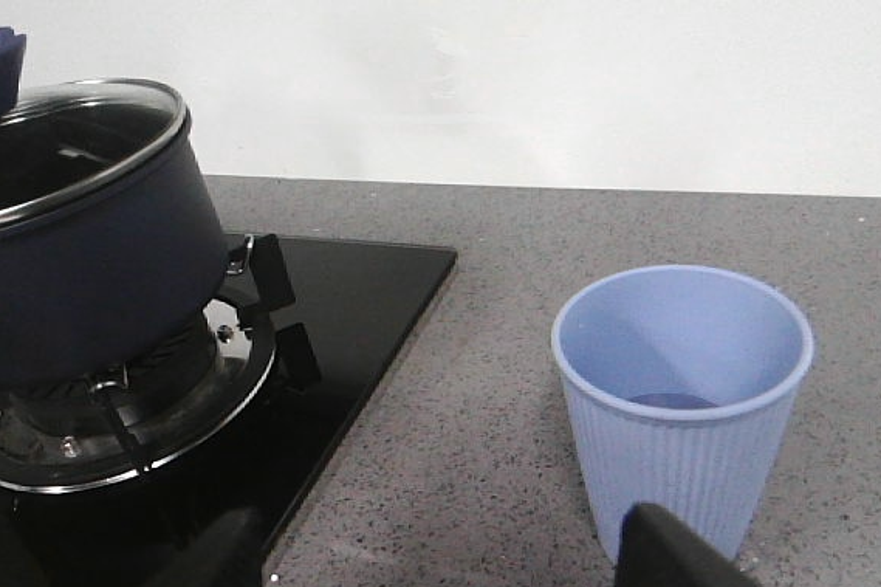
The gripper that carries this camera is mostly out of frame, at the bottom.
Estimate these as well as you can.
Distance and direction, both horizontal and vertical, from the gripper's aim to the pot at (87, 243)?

14.9 cm to the left; 0.2 cm up

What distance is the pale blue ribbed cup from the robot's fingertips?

20.8 cm

